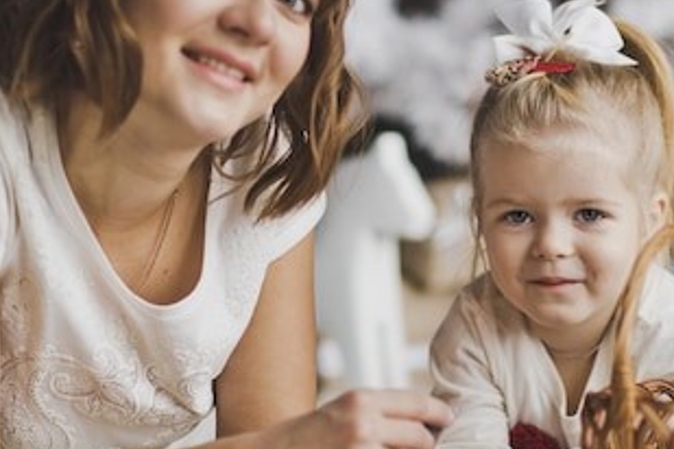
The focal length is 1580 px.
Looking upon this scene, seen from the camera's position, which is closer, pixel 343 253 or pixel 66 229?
pixel 66 229

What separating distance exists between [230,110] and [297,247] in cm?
24

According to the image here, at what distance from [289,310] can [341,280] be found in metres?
0.91

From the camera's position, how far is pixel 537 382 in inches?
55.3

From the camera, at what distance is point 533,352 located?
141 centimetres

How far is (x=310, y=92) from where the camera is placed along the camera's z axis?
1.31m

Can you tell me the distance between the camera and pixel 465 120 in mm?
2628

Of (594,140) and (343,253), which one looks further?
(343,253)

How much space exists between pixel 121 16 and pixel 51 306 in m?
0.26

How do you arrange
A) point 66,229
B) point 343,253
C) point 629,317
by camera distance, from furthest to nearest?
point 343,253 → point 66,229 → point 629,317

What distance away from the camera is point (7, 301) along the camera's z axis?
1272mm

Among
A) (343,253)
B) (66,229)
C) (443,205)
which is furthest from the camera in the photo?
(443,205)

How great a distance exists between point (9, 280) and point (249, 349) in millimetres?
225

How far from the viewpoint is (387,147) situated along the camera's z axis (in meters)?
2.27

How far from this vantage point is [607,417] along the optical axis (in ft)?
3.42

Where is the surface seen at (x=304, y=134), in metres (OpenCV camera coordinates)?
(-0.03, -0.08, 1.33)

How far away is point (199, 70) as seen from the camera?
116 cm

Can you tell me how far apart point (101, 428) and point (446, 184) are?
56.9 inches

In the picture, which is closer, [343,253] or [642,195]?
[642,195]

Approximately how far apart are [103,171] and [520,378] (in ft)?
1.38

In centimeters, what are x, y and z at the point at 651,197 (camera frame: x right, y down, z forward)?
(28, -2, 143)

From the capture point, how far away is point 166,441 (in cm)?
147

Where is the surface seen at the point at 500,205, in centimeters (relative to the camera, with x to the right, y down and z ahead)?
(14, -2, 138)
